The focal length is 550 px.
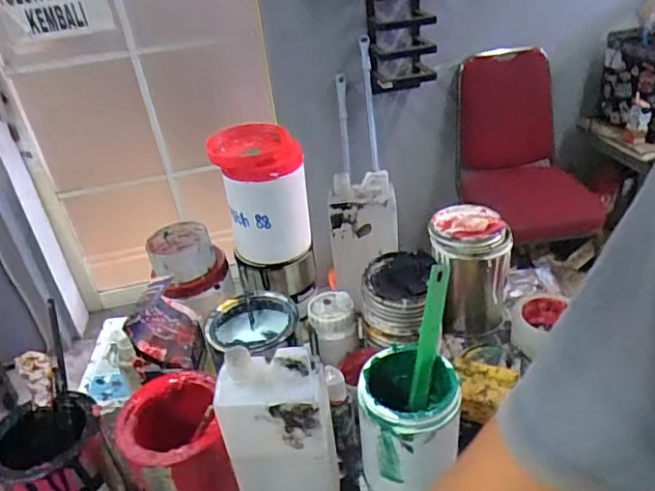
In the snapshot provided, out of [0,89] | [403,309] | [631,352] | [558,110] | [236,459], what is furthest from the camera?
[558,110]

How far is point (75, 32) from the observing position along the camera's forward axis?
1.724 metres

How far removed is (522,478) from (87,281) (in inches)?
88.35

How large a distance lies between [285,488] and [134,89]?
1679 mm

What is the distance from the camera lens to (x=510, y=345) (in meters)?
0.773

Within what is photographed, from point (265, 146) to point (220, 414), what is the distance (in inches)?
13.62

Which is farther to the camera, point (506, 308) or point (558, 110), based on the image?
point (558, 110)

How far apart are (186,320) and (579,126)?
6.136ft

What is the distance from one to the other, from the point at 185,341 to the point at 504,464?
415mm

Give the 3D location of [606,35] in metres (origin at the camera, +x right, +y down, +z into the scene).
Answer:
(1.013, -0.763, 2.014)

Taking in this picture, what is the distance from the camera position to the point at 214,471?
0.525 meters

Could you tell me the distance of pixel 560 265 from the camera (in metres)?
2.267

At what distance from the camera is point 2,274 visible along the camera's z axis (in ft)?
6.146

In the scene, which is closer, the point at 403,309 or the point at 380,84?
the point at 403,309

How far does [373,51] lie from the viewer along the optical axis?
188.7 cm

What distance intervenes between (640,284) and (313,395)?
296 mm

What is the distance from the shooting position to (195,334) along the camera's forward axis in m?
0.661

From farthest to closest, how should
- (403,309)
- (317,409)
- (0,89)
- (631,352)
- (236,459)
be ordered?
(0,89)
(403,309)
(236,459)
(317,409)
(631,352)

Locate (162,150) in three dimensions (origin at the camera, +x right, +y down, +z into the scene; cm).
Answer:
(-62.0, -35.8, 208.6)

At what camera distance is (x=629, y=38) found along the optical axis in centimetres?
201.4

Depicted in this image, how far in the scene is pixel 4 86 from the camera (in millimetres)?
1799

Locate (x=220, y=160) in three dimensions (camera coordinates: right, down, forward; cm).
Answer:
(-12.3, -9.8, 64.0)
